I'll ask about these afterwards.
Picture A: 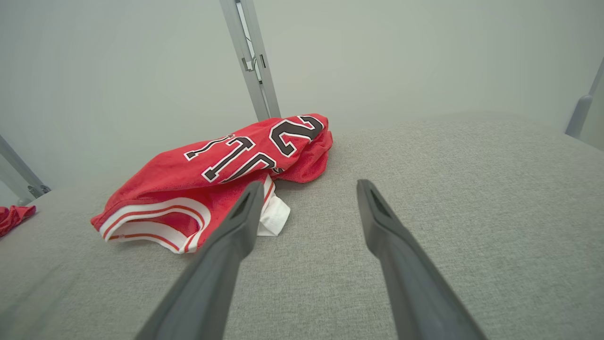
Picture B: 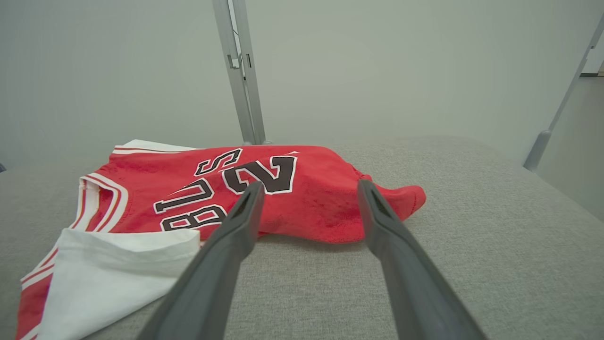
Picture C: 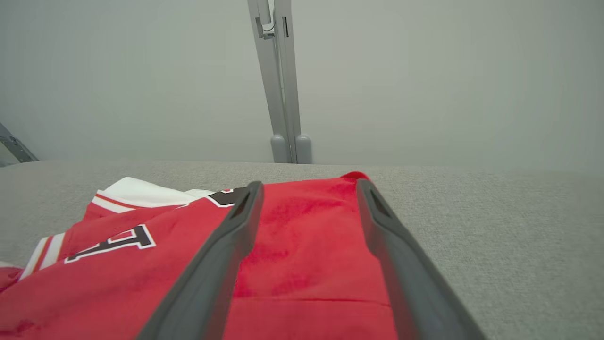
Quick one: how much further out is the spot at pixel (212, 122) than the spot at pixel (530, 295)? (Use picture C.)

The gap is 43.3cm.

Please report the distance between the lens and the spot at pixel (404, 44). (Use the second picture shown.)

The spot at pixel (404, 44) sits about 62.0cm away.

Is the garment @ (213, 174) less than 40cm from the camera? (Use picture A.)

Yes.

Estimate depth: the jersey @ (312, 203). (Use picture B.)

Roughly 22.2cm.

